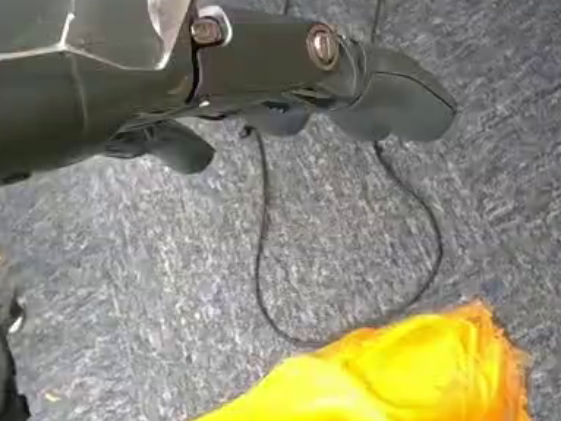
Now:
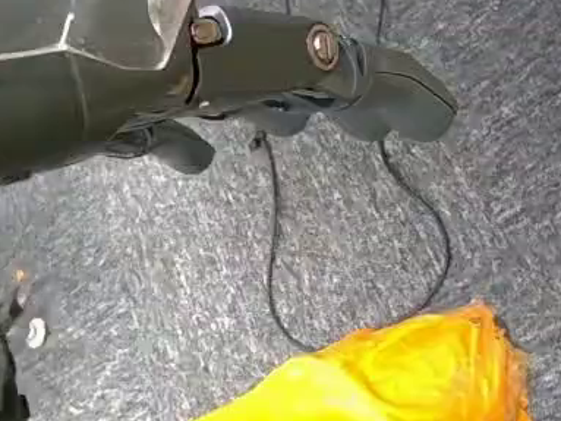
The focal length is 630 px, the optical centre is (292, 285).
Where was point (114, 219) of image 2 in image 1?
[97, 203]
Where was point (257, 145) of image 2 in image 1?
[246, 134]
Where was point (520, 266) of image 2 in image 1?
[511, 264]
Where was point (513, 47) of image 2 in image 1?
[510, 45]
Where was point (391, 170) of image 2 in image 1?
[384, 164]
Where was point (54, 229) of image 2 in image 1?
[34, 212]
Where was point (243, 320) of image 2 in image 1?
[229, 310]
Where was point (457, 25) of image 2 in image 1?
[454, 21]
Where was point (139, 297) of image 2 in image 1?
[122, 284]
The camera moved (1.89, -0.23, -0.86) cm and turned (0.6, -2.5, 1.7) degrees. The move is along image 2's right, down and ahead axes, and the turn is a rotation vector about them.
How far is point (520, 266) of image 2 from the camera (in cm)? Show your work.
Same point in image 1: (511, 264)
Lens distortion: small
Corrected for the turn = (511, 264) rotated by (-0.6, 2.5, -1.7) degrees = (542, 263)
Parallax in x = 542 - 520 = 22 px
Pixels from centre = 542 - 292 = 250 px
Depth = (focal length * move right - pixels from centre * move ahead) / parallax = (630 * 1.89 - 250 * (-0.86)) / 22 = (1190.7 - (-215)) / 22 = 1405.7 / 22 = 63.9 cm
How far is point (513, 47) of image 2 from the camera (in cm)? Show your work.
Same point in image 1: (510, 45)
Lens distortion: small
Corrected for the turn = (510, 45) rotated by (-0.6, 2.5, -1.7) degrees = (533, 42)
Parallax in x = 533 - 513 = 20 px
Pixels from centre = 533 - 292 = 241 px
Depth = (focal length * move right - pixels from centre * move ahead) / parallax = (630 * 1.89 - 241 * (-0.86)) / 20 = (1190.7 - (-207.26)) / 20 = 1397.96 / 20 = 69.9 cm
